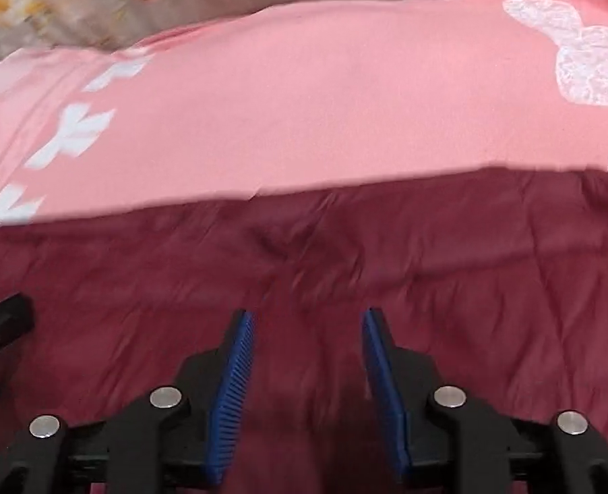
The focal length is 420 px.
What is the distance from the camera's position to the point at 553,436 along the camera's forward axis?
0.063 metres

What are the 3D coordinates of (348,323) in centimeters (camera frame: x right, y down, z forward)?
(1.6, 2.9, 15.3)

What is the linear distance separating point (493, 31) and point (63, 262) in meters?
0.462

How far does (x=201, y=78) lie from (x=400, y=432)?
43.4cm

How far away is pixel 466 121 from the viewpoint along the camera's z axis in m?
0.291

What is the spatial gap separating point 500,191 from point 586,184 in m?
0.048

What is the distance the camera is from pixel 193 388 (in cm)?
8.4

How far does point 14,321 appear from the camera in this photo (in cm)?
14.3

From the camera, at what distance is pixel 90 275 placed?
0.194 m

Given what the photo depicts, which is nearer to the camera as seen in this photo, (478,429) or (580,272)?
(478,429)

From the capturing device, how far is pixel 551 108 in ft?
0.925

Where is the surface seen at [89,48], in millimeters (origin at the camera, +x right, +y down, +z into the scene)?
(-363, -324, 571)

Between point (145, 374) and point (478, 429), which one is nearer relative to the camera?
point (478, 429)

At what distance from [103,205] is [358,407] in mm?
278

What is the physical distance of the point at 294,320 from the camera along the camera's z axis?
0.524 ft

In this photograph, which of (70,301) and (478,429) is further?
(70,301)

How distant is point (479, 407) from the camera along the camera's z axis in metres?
0.072

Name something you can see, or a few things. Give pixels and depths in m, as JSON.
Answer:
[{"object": "pink blanket", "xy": [340, 96], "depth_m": 0.344}, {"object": "maroon garment", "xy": [373, 272], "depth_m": 0.165}]
